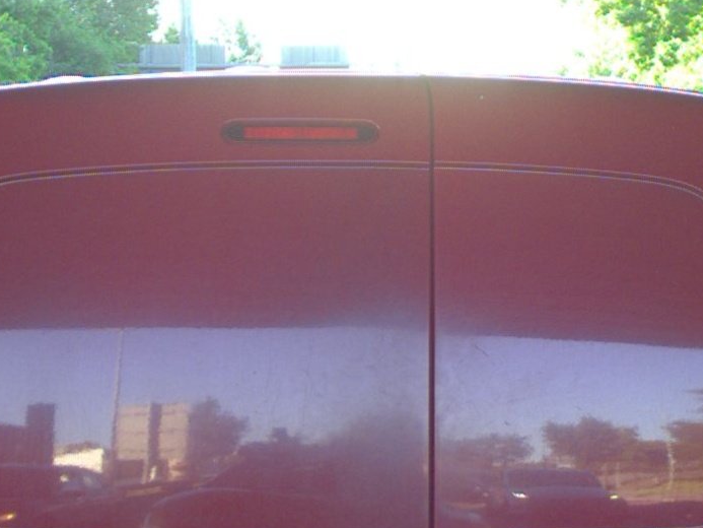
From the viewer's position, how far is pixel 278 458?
16.6 ft

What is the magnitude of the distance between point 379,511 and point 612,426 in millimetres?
363

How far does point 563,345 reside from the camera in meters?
5.09

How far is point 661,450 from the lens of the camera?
200 inches

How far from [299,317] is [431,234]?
23 centimetres

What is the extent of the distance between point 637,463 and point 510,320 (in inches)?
11.2

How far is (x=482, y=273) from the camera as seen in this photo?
5124mm

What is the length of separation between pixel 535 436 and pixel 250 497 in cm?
43

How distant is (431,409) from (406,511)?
0.15 meters

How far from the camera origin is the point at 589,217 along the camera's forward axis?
5.15 m

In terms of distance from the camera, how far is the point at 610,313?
16.8 feet

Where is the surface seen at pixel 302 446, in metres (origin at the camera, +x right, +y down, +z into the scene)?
(-0.07, 0.26, 5.08)

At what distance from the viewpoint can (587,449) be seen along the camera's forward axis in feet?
16.6

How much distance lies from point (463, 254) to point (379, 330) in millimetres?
164

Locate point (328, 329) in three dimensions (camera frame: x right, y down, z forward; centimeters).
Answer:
(-3, 10, 509)

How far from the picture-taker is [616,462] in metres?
5.07

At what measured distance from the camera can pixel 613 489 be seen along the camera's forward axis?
5072 mm

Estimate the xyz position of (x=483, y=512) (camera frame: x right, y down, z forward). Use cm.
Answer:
(19, 36, 504)
